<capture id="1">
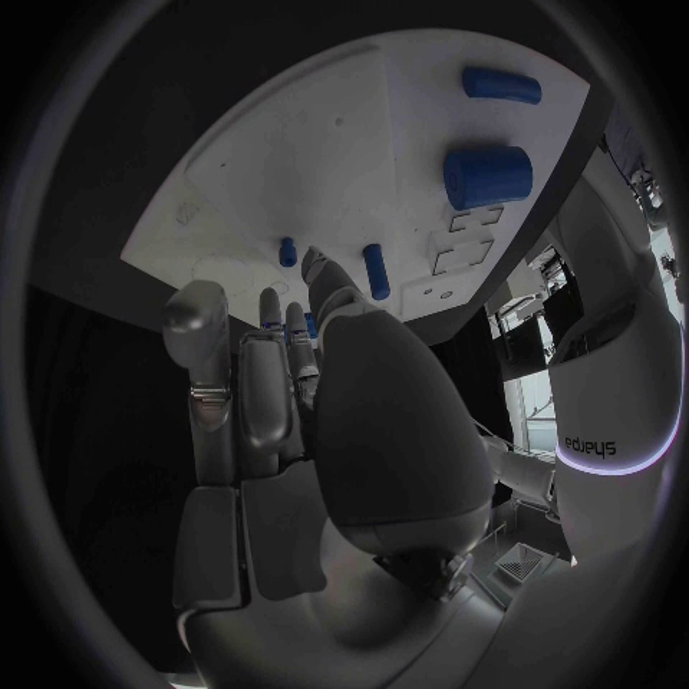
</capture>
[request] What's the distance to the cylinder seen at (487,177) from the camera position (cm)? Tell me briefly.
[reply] About 8.3 cm.
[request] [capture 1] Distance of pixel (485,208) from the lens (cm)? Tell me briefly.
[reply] Around 12.6 cm.
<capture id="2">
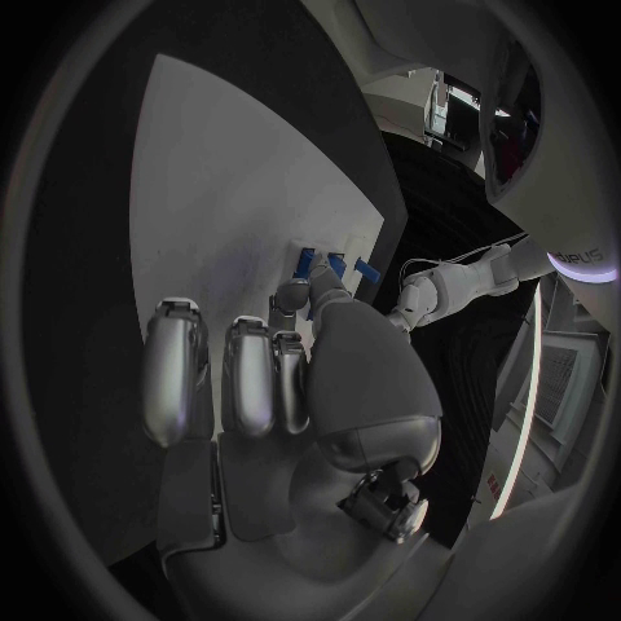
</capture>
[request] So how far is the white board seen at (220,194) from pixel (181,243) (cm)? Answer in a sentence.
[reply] My estimate is 3.0 cm.
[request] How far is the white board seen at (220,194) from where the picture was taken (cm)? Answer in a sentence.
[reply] The depth is 8.2 cm.
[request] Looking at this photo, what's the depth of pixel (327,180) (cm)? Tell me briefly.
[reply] Roughly 14.9 cm.
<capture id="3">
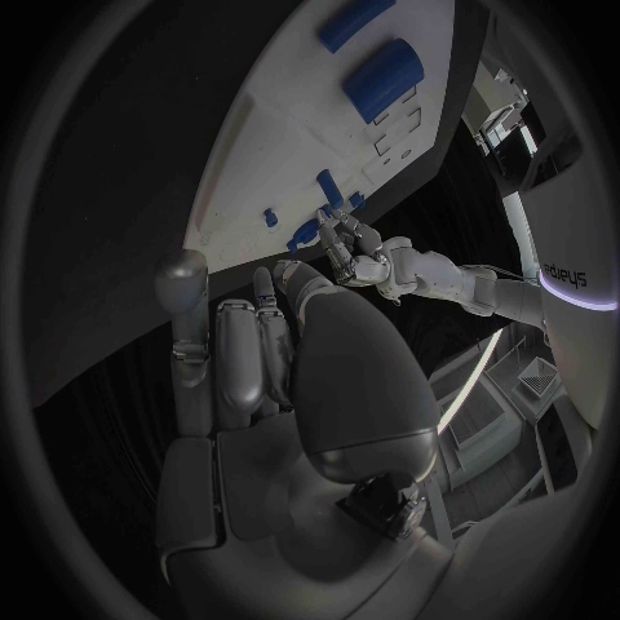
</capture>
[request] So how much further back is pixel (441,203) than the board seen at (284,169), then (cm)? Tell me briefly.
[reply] Around 86.6 cm, I think.
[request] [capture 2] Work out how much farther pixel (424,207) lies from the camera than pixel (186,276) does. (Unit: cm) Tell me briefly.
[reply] Around 97.6 cm, I think.
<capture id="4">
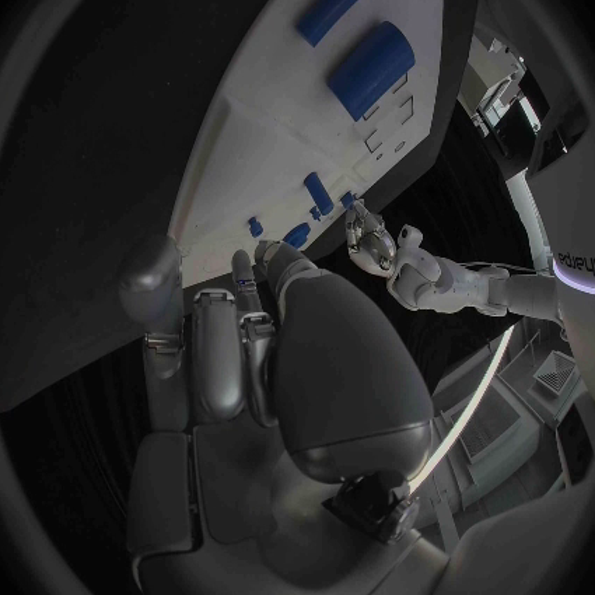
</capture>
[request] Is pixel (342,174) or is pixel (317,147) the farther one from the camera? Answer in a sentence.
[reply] The farther one is pixel (342,174).
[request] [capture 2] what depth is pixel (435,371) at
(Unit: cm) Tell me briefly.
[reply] Somewhere near 90.1 cm.
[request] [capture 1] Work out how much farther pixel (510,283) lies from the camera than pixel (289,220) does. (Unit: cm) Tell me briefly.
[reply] 100.3 cm, approximately.
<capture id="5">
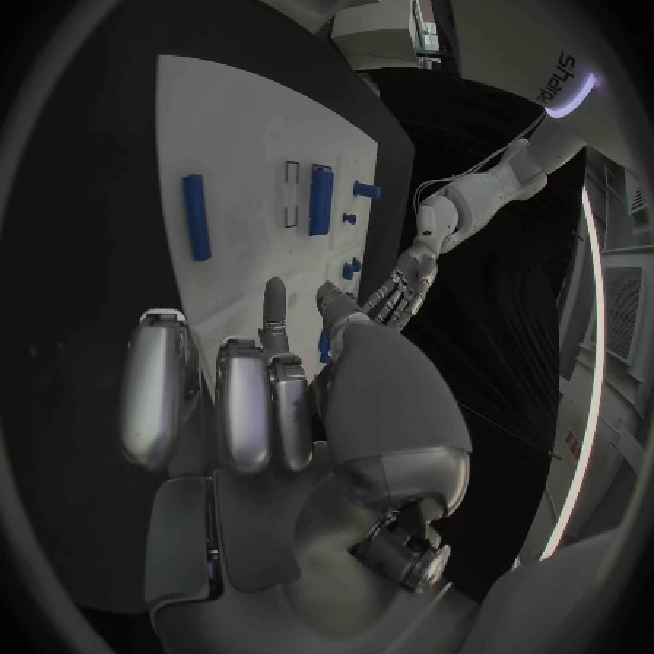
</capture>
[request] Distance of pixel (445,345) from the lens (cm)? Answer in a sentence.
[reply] I'd estimate 97.4 cm.
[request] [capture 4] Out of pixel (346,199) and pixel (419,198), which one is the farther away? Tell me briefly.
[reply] Farther: pixel (419,198)
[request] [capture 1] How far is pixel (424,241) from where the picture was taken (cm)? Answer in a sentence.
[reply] It's 18.0 cm away.
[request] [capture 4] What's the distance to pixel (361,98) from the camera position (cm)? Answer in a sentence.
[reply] The camera is 9.6 cm from pixel (361,98).
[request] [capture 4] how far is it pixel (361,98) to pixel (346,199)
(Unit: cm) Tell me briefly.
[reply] Looks like 21.5 cm.
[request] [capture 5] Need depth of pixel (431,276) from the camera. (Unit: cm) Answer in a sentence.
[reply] It's roughly 36.6 cm from the lens.
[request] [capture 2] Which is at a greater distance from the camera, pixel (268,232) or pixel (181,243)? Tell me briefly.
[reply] pixel (268,232)
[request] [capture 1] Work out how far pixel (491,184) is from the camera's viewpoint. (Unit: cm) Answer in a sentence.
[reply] It's about 8.4 cm away.
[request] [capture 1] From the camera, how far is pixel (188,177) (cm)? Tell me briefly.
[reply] Roughly 6.7 cm.
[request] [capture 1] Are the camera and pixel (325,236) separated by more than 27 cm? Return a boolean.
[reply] false
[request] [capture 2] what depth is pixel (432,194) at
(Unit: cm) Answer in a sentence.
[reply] Pixel (432,194) sits about 101.1 cm away.
